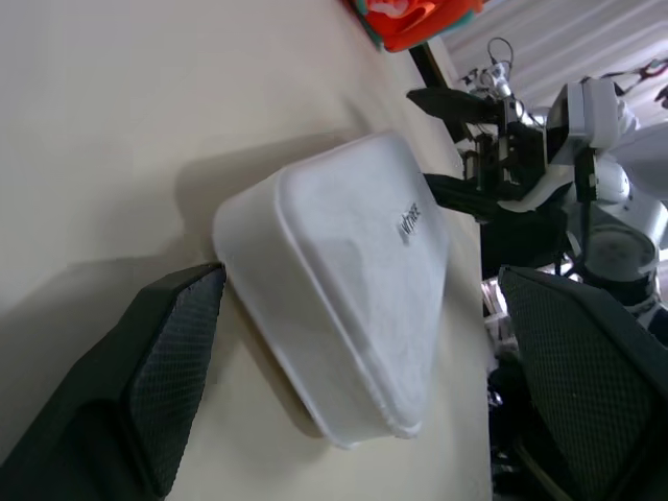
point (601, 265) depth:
0.34 metres.
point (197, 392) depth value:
0.08 metres.
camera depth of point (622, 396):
0.06 metres.
